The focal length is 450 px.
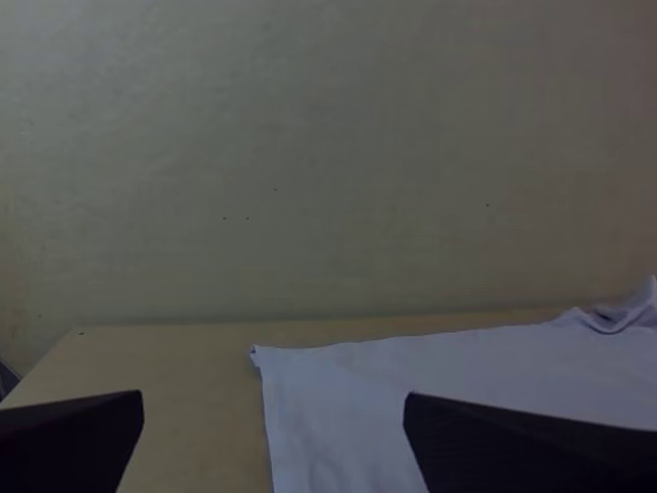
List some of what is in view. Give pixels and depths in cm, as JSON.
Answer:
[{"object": "shirt", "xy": [354, 451], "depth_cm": 29.3}]

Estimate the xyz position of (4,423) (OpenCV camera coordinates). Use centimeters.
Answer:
(-5.1, 2.7, 5.2)

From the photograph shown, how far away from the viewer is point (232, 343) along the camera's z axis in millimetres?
472

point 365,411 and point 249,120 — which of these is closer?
point 365,411

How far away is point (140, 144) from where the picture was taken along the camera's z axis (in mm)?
518

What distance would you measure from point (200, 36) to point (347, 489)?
20.61 inches

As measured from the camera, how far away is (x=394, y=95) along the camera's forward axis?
555 mm

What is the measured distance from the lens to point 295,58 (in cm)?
52.9

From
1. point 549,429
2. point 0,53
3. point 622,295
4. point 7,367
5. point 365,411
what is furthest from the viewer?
point 622,295

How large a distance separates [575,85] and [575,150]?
0.344ft

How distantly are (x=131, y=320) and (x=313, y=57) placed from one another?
0.426 m

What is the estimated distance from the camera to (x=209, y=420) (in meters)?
0.319

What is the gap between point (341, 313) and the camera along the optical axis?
1.955ft

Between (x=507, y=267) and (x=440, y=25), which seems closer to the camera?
(x=440, y=25)

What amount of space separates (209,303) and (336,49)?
0.374 m

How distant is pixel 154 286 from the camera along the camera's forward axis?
0.554m

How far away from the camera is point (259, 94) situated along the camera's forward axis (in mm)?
531

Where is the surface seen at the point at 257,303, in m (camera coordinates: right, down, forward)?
(-0.093, 0.075, 0.578)
